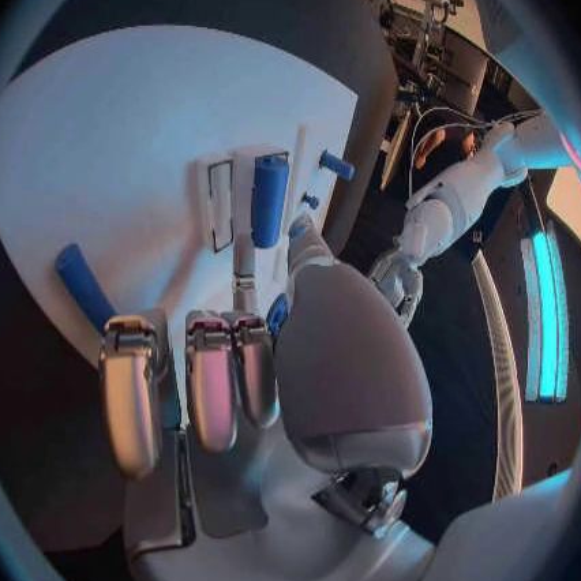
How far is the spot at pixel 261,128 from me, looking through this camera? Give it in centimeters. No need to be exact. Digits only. 12
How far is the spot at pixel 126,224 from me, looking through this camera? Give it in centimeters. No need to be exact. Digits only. 7
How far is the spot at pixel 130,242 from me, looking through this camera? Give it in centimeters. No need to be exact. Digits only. 8
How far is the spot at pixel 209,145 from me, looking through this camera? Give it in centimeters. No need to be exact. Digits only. 10
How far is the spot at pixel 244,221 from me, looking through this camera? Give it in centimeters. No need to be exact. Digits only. 14
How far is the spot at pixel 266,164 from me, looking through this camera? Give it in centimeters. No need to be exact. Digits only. 12
